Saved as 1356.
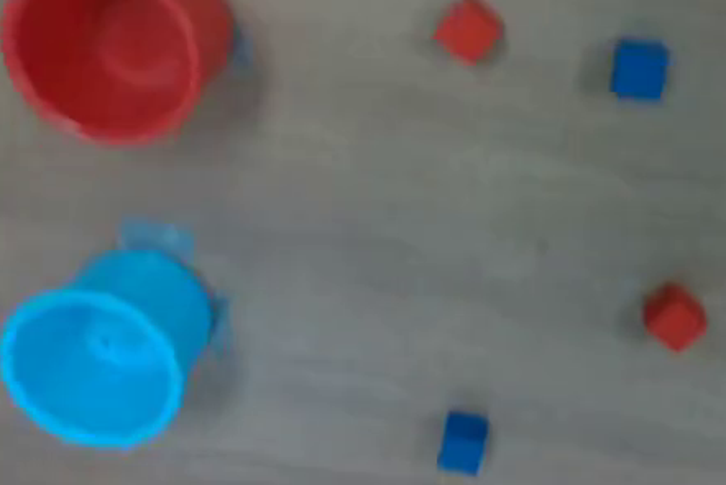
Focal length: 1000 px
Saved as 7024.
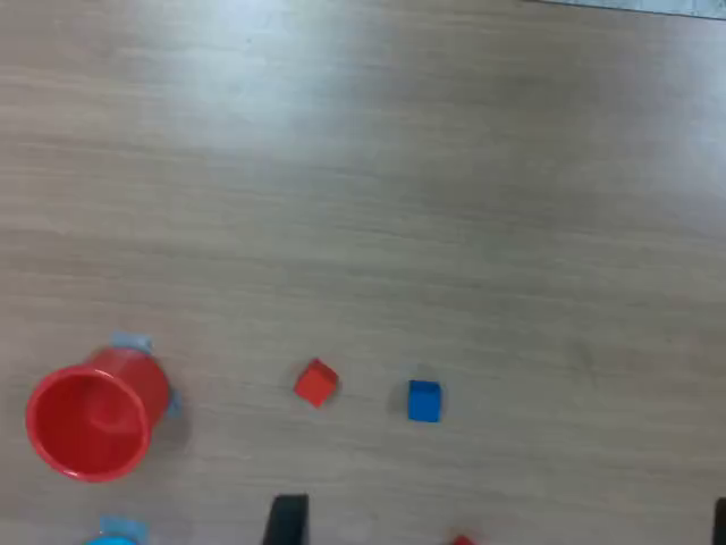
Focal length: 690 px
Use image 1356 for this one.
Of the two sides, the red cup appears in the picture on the left.
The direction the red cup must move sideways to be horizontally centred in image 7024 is right.
